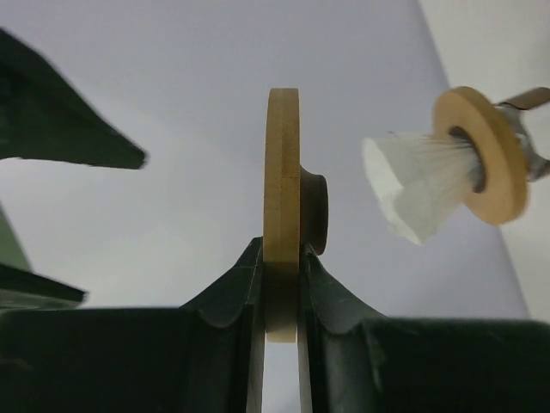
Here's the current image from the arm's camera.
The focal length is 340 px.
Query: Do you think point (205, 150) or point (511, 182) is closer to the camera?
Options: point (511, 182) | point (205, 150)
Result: point (511, 182)
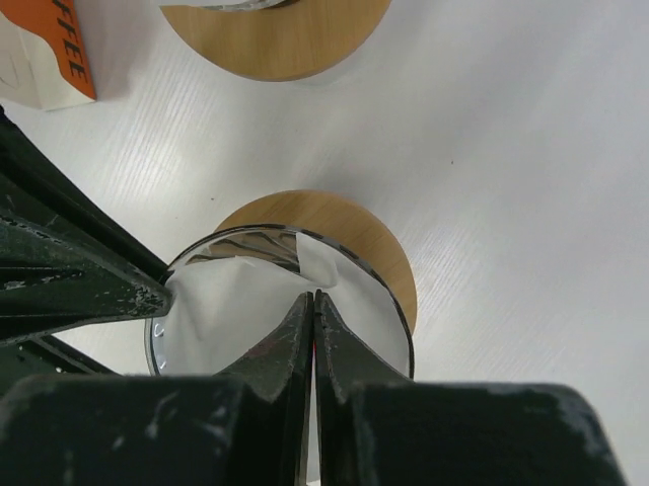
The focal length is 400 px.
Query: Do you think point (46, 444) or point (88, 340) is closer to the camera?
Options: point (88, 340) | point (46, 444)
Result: point (46, 444)
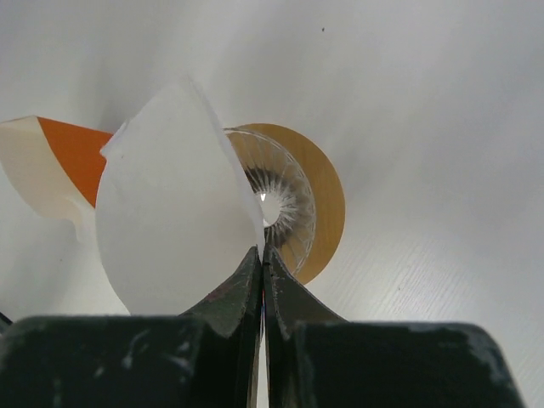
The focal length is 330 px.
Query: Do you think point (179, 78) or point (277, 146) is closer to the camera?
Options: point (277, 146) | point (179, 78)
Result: point (277, 146)
